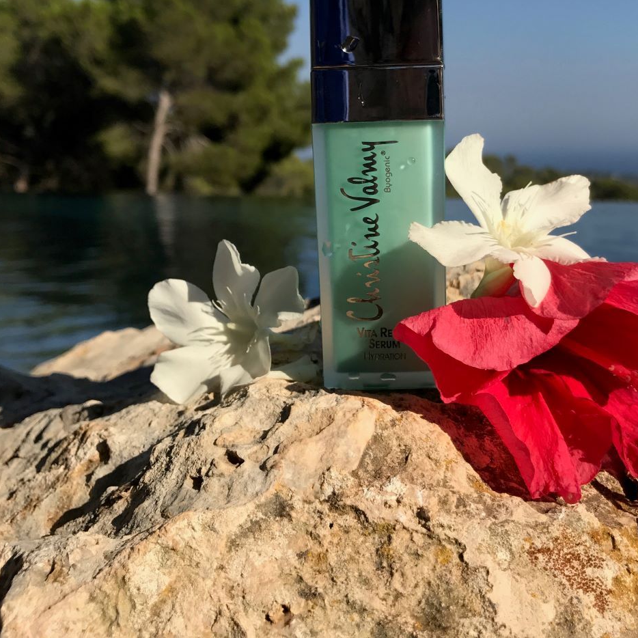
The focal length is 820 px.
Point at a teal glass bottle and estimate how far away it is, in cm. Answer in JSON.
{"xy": [378, 154], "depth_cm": 21.0}
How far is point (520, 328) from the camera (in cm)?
17.8
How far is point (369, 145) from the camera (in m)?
0.210
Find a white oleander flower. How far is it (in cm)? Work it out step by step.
Pixel: (505, 223)
Edge pixels: (412, 223), (588, 255)
Size in pixels = sqrt((588 - 412)^2 + (255 - 223)^2) = 179 px
Physical size ≈ 4.5 cm
Distance = focal length * physical size / size in pixels = 820 * 4.5 / 179 = 20.6 cm
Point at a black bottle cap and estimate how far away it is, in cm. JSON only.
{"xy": [378, 6], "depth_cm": 20.2}
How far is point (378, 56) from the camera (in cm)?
20.4
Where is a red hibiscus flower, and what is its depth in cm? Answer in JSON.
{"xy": [589, 368], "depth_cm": 19.1}
